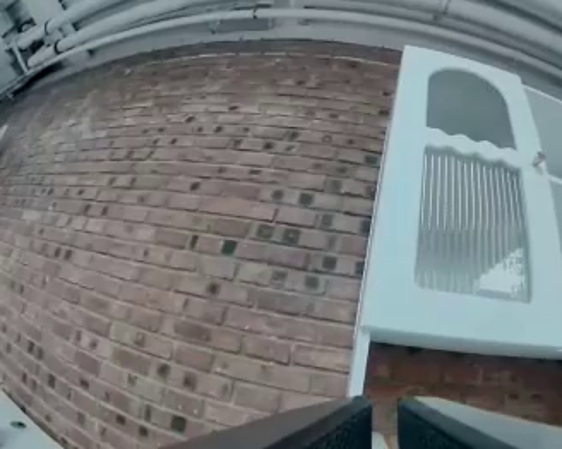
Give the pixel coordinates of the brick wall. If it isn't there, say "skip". (177, 254)
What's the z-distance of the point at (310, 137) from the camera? Approximately 92 cm.
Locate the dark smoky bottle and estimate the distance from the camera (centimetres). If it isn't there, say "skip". skip
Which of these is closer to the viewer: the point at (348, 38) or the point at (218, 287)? The point at (218, 287).
